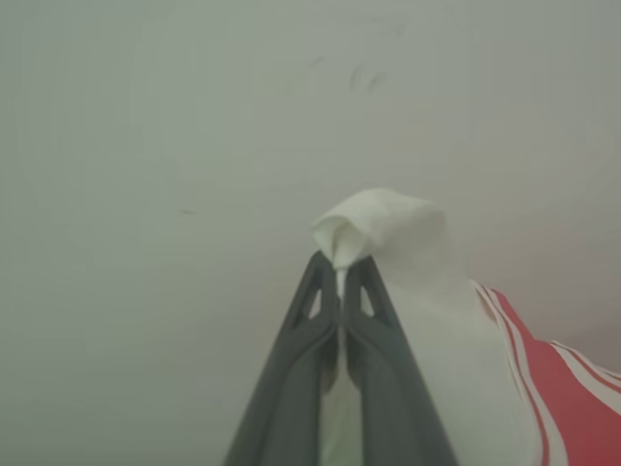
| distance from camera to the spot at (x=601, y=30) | 23.7 centimeters. |
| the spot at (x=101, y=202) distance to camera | 30.1 centimeters. |
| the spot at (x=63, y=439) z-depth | 40.3 centimeters. |
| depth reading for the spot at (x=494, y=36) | 24.3 centimeters. |
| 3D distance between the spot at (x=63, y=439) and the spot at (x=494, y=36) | 47.9 centimeters. |
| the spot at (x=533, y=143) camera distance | 26.4 centimeters. |
